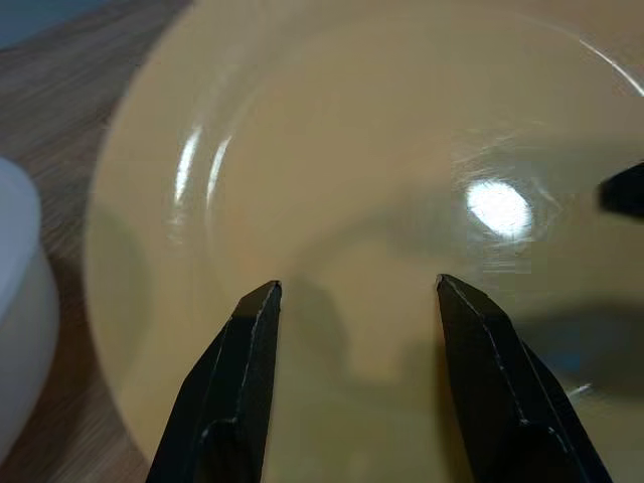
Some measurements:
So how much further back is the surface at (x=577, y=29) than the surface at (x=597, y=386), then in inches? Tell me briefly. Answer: By about 1.2 in.
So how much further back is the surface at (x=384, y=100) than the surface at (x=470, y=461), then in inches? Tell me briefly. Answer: By about 2.0 in.
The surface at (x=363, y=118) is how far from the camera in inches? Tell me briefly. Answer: It's about 5.2 in away.
